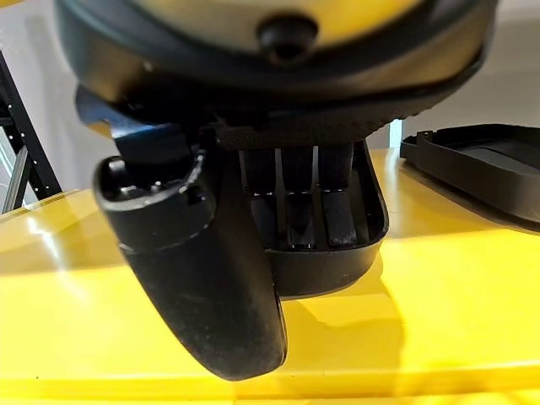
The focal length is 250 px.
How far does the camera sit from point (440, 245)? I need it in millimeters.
187 mm
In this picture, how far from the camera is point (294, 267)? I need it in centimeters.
8.8 cm
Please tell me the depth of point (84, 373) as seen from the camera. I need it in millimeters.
129 mm
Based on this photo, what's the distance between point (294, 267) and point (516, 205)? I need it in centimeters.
22.1 cm
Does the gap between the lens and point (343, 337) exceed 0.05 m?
yes
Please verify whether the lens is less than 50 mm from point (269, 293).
no
